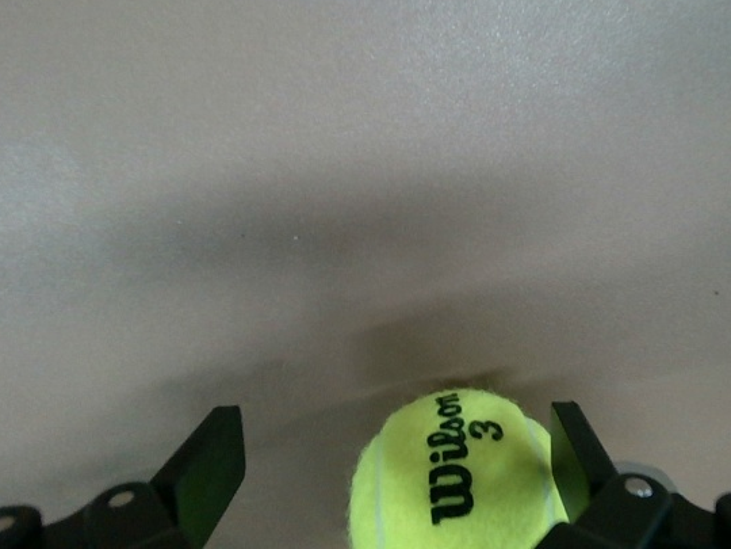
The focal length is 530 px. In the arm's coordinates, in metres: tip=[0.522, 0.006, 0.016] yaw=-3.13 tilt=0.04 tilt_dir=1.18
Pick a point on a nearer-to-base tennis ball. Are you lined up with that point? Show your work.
Nearer-to-base tennis ball: at (448, 475)
Where the gripper would land: (397, 416)
Offset right in the picture ≈ 0.016 m
Offset up in the picture ≈ 0.002 m
Picture right, in the arm's axes = (cos(yaw), sin(yaw)) = (cos(-3.13), sin(-3.13)) = (-1.000, -0.012)
Picture up, in the arm's axes = (-sin(yaw), cos(yaw)) = (0.012, -1.000)
Move = offset right × picture right + offset up × picture up = 0.016 × (-1.000, -0.012) + 0.002 × (0.012, -1.000) = (-0.016, -0.002) m
Target = tip + move = (0.522, 0.006) + (-0.016, -0.002) = (0.506, 0.004) m
Length of the move = √((-0.016)² + (-0.002)²) = 0.016 m
Lined up (within 0.02 m)? 0.016 < 0.02, so yes
